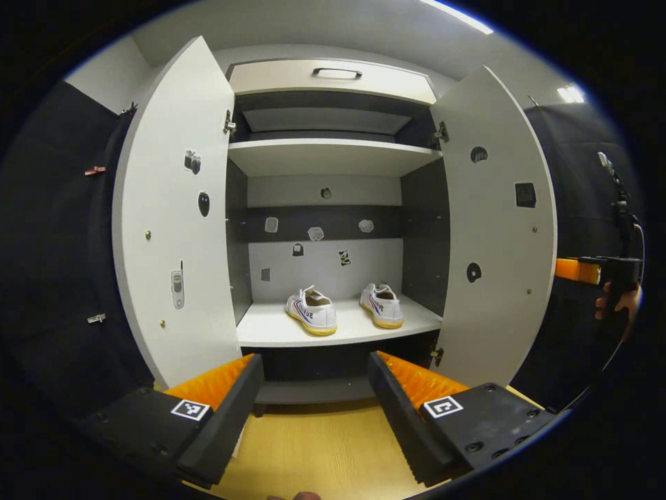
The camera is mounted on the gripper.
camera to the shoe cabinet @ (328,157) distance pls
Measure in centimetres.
Depth: 48.8 centimetres.
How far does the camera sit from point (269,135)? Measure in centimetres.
Its depth is about 60.0 centimetres.
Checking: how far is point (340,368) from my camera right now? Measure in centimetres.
Depth: 55.1 centimetres.
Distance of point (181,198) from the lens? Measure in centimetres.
21.6 centimetres.
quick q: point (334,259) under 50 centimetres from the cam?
No.
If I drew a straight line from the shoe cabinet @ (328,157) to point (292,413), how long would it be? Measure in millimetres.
My estimate is 788 millimetres.
